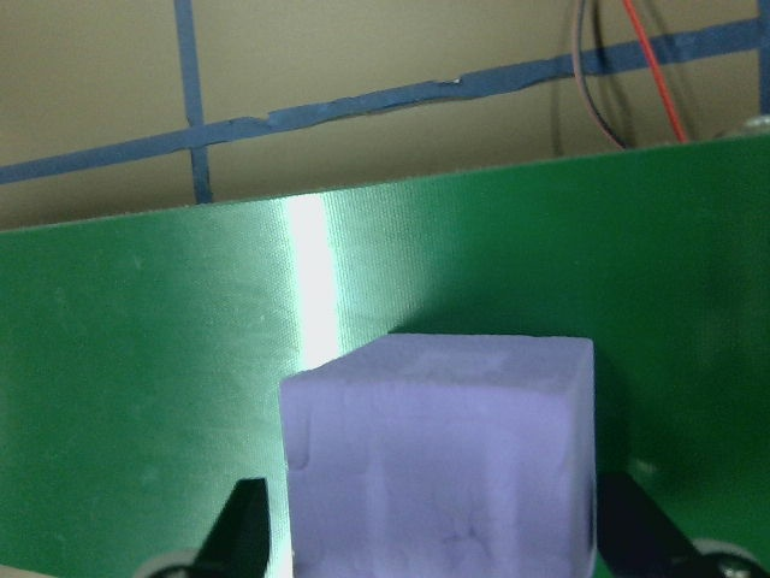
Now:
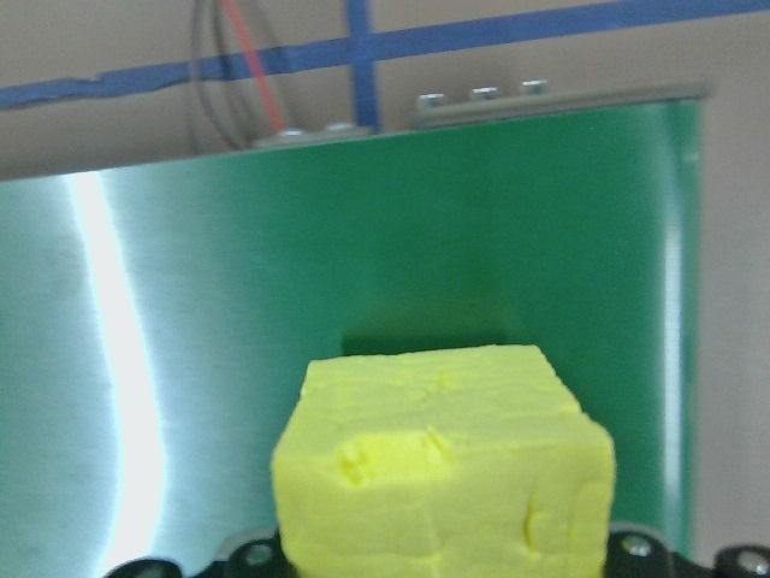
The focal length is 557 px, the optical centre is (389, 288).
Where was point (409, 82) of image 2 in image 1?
out of view
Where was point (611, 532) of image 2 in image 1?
on the gripper
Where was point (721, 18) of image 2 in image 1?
out of view
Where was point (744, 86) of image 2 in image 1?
out of view
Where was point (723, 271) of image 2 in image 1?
out of view
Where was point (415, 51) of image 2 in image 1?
out of view
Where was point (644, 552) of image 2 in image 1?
on the gripper
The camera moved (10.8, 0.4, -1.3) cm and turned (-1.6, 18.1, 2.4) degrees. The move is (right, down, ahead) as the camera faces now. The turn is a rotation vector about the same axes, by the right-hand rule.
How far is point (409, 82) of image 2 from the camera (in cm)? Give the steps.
Same point in image 1: out of view, so can't triangulate
Depth by eye ≈ 21.9 cm
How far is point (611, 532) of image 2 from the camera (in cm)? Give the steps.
Same point in image 1: it moves with the camera, so can't triangulate
Depth by eye ≈ 11.3 cm
